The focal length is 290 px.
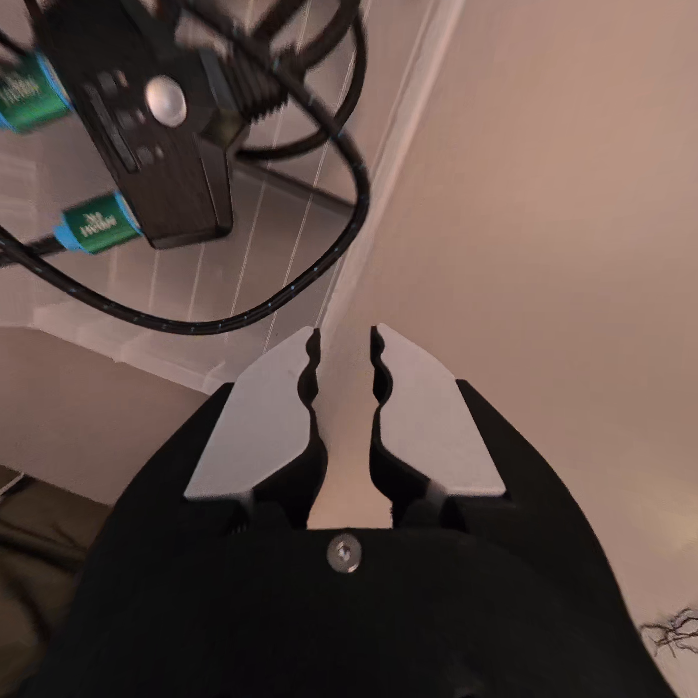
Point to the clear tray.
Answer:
(264,234)

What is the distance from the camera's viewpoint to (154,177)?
0.12m

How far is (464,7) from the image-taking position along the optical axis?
17.2 cm

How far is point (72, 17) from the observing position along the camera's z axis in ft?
0.34

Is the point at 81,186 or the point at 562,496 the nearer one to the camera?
the point at 562,496

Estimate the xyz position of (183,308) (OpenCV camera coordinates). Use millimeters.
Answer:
(-140, -35, 248)

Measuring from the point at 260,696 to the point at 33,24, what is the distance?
197 millimetres

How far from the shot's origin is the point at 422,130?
19.3 centimetres

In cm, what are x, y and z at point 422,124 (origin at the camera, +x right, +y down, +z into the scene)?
(4.8, -14.7, 19.2)

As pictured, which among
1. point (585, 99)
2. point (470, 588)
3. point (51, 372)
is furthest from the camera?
point (51, 372)

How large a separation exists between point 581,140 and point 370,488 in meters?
0.31

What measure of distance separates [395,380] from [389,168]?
17.3cm

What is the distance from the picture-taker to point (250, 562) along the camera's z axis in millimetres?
49

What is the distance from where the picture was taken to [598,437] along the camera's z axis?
24.8 cm

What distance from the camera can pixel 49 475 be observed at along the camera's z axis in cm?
32.0

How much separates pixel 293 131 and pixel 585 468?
0.36m

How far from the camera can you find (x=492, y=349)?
0.23 m

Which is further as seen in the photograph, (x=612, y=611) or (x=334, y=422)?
(x=334, y=422)
